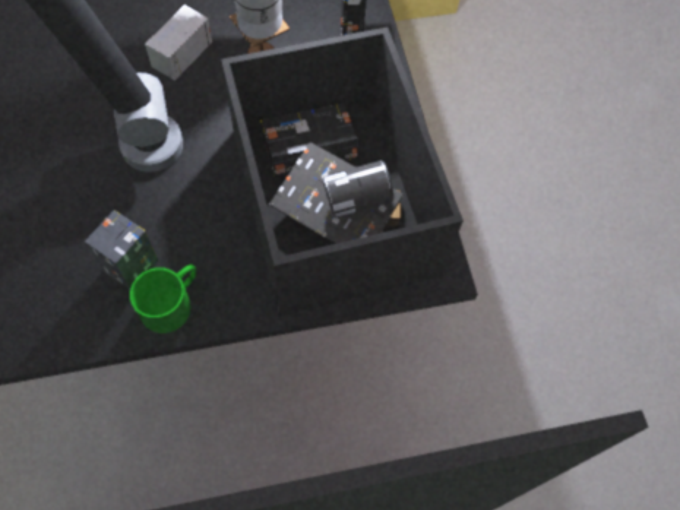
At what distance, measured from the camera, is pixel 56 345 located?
1289 mm

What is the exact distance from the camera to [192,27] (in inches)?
58.82

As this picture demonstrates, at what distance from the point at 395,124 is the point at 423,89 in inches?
41.12

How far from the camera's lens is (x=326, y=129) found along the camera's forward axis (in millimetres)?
1404

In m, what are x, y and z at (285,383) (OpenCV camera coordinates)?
(-0.140, 0.332, 1.971)

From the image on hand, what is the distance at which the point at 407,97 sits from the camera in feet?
4.148

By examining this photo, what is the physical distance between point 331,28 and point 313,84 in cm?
26.5

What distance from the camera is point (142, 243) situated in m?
1.265

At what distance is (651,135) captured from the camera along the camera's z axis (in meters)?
2.332

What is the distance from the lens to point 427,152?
1.225m

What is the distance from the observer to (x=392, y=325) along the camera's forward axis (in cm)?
204.6

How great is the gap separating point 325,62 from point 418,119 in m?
0.225

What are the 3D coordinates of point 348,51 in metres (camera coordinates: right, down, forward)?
(0.016, -0.365, 1.336)

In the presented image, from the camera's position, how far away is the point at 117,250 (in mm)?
1231

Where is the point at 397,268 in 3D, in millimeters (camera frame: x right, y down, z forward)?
(96, 22, 1269)
